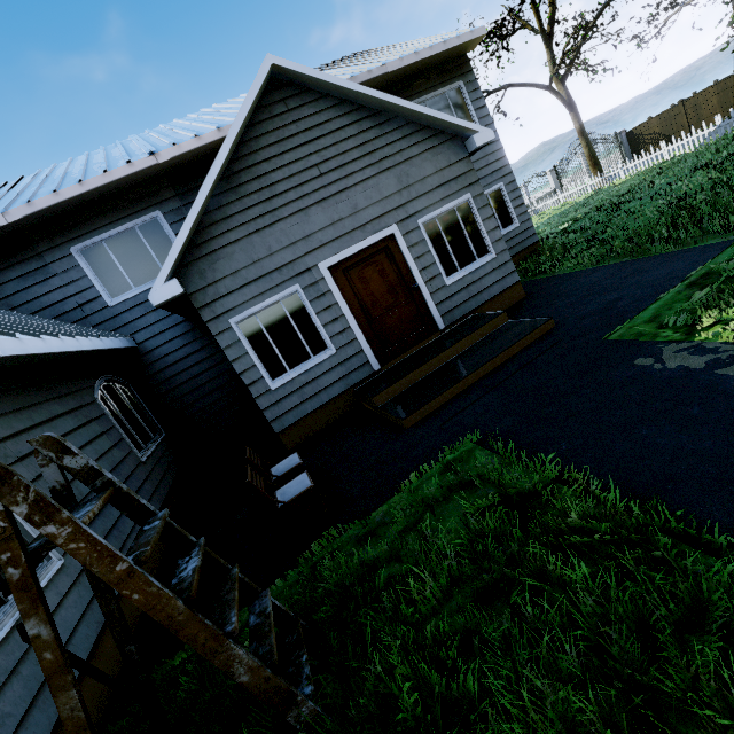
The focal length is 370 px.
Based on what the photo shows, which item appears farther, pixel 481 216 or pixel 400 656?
pixel 481 216

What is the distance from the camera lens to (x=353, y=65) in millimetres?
10180

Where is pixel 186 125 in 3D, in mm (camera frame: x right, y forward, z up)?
(-5087, 10336, 6799)

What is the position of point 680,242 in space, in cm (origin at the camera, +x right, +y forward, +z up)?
(556, 650, 220)

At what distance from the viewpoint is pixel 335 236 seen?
664cm

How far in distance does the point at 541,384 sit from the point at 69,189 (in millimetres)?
9293

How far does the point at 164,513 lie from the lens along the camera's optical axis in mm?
2234

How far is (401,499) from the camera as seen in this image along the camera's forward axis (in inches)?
144

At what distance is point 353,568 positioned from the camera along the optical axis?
3.17 meters

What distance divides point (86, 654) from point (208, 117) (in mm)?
12022

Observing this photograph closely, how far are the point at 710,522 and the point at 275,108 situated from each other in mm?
7530

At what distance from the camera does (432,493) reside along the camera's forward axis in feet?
11.5

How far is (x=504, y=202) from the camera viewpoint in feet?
37.1

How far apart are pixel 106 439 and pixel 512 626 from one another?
6.02 metres

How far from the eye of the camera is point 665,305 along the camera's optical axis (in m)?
4.74

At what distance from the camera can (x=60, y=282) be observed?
7.83 meters

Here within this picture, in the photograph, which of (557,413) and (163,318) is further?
(163,318)

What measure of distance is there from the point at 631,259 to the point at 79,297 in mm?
11319

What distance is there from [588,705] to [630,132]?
36860 millimetres

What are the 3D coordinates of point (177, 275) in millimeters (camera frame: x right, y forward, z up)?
(-3047, 5891, 1463)

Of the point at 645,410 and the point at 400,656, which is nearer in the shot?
the point at 400,656

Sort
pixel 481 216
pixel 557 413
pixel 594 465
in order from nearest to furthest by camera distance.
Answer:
pixel 594 465 < pixel 557 413 < pixel 481 216

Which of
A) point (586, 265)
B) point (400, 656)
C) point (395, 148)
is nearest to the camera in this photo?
point (400, 656)
